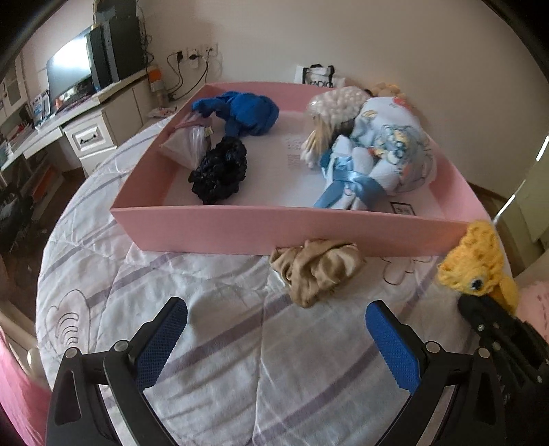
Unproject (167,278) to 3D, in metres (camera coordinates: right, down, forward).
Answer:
(-0.078, 0.026, 0.138)

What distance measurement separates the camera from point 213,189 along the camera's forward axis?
16.3 centimetres

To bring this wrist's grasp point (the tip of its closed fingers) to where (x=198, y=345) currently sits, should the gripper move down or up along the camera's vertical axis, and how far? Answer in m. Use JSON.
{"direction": "down", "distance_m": 0.029}

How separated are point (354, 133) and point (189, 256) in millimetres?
157

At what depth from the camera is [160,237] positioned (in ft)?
0.44

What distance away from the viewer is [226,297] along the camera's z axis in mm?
135

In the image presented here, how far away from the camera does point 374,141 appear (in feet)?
0.43

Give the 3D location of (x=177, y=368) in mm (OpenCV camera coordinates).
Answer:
(-61, 77, 105)

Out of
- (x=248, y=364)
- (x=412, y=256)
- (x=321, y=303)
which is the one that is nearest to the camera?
(x=248, y=364)

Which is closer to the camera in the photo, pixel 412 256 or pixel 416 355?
pixel 416 355

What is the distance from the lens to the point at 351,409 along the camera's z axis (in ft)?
0.32

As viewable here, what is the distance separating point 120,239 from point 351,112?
0.22 m

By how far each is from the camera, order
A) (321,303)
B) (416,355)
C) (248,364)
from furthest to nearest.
(321,303) → (248,364) → (416,355)

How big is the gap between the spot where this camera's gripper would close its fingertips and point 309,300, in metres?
0.02

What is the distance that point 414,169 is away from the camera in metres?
0.12

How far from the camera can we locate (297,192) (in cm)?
19.0

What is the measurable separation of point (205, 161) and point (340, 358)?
0.18 metres

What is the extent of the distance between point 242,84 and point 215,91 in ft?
0.14

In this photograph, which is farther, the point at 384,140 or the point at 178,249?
the point at 178,249

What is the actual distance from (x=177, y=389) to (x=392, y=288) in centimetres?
16.6

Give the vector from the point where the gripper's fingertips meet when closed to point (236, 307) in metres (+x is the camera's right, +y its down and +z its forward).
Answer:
(-0.026, 0.007, 0.002)

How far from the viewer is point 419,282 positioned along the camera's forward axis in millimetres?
152

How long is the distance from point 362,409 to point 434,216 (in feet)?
0.66

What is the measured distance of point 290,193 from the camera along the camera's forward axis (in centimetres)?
18.8

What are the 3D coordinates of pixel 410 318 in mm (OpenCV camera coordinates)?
(100, 58, 134)

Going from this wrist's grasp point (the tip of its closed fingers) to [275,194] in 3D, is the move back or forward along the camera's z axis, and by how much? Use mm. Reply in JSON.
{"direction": "forward", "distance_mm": 56}

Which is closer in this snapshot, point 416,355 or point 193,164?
point 416,355
